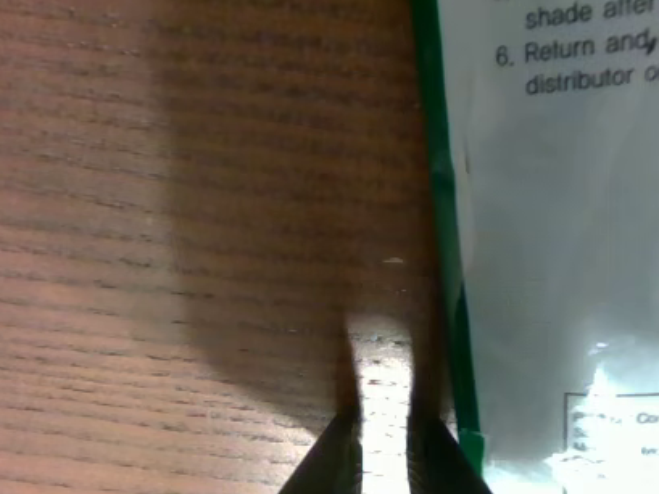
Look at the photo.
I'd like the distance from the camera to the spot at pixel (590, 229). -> 3 inches
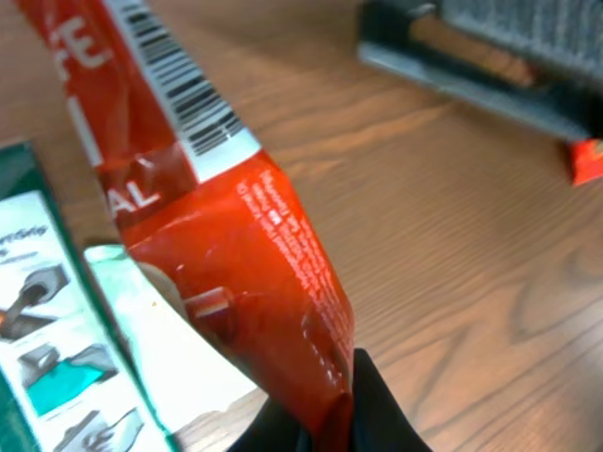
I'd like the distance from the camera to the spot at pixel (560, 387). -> 14 inches
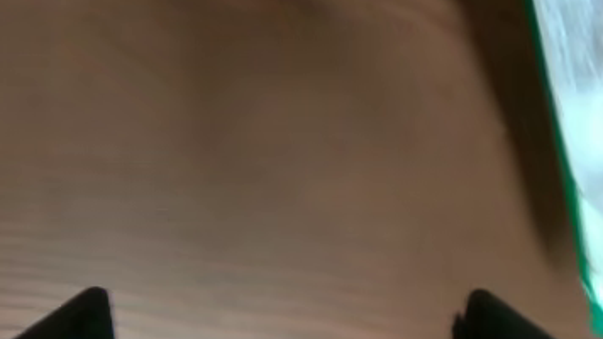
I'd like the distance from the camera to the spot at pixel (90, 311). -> 3 inches
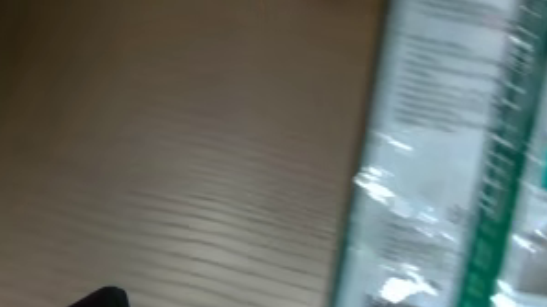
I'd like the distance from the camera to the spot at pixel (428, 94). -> 10 inches
